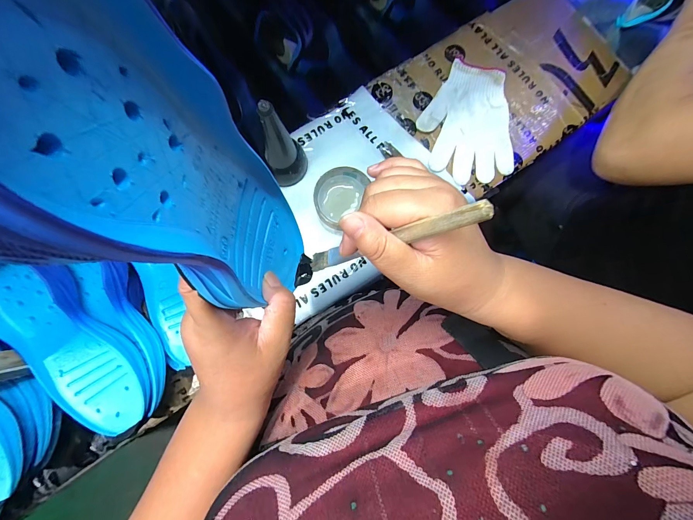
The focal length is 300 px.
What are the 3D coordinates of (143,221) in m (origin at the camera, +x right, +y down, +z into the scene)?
(-0.070, -0.013, 0.105)

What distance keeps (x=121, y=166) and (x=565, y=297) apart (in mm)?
261

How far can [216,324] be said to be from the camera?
0.632ft

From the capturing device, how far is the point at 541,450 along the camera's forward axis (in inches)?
5.47

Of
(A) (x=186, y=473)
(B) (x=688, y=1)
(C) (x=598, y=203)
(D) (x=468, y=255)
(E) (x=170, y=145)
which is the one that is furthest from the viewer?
(C) (x=598, y=203)

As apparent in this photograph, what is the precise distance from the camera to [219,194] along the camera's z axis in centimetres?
16.4

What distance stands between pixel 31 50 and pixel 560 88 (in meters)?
0.643

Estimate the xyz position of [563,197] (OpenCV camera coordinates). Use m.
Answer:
(0.430, -0.125, 0.598)

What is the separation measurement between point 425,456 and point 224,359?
134mm

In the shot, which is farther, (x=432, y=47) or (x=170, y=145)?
(x=432, y=47)

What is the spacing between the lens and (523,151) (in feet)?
1.573

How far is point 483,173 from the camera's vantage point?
466mm

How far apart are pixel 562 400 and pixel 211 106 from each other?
0.736 ft

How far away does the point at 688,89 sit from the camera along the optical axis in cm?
32.6

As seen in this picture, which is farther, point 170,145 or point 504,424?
point 504,424

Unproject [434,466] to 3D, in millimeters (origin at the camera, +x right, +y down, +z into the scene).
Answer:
(43, 99, 146)

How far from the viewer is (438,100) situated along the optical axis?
479 mm

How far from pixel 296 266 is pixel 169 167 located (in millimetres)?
163

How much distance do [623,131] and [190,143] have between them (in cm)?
47.9

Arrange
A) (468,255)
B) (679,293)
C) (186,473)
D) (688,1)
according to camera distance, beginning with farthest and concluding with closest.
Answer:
(679,293)
(688,1)
(186,473)
(468,255)

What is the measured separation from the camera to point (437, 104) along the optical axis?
0.477 meters

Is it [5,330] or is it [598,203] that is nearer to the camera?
[5,330]

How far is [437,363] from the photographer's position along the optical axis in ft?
0.784
